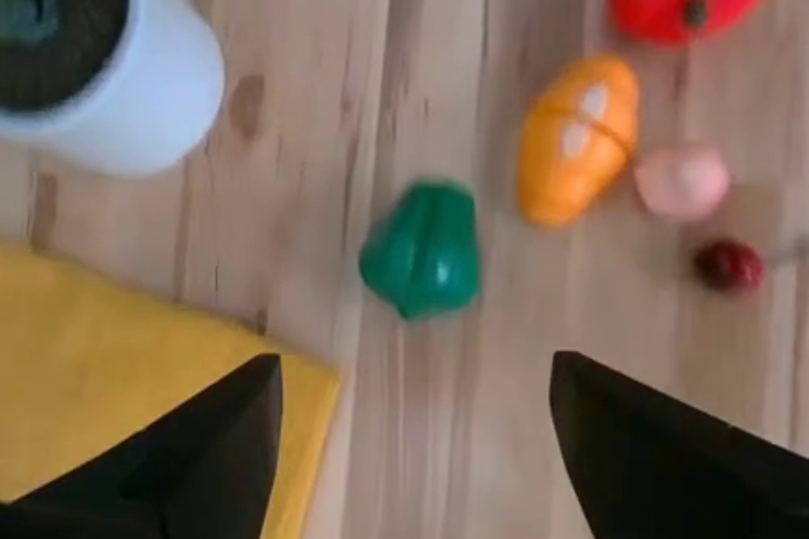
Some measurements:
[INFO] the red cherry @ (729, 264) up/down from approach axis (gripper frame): 2.2 cm down.
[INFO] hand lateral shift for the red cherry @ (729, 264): 12.9 cm to the right.
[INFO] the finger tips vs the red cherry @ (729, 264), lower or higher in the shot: Lower.
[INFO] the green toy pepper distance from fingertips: 12.3 cm.
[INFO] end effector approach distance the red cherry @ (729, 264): 12.2 cm.
